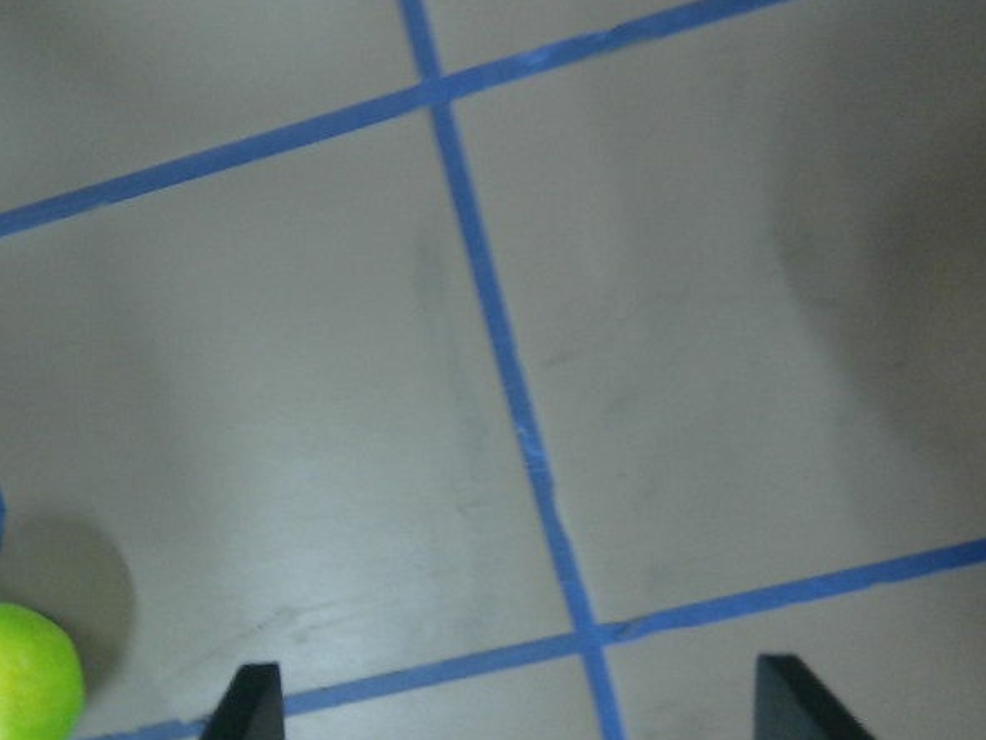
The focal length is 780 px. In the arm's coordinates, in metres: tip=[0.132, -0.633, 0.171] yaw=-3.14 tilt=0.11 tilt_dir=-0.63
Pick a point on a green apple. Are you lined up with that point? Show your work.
Green apple: pixel (2, 692)
Where the gripper would land: (523, 513)
Error right in the image ~ -0.202 m
Error up in the image ~ -0.060 m
Image right, in the arm's axes = (cos(yaw), sin(yaw)) = (cos(-3.14), sin(-3.14)) = (-1.000, -0.002)
Image up, in the arm's axes = (-sin(yaw), cos(yaw)) = (0.002, -1.000)
Move = error right * image right + error up * image up = -0.202 * (-1.000, -0.002) + (-0.060) * (0.002, -1.000) = (0.202, 0.060) m
Goal = tip + move = (0.132, -0.633) + (0.202, 0.060) = (0.334, -0.573) m
Distance to move = sqrt(0.202**2 + 0.060**2) = 0.211 m
Lined up (within 0.02 m)? 0.211 >= 0.02, so no
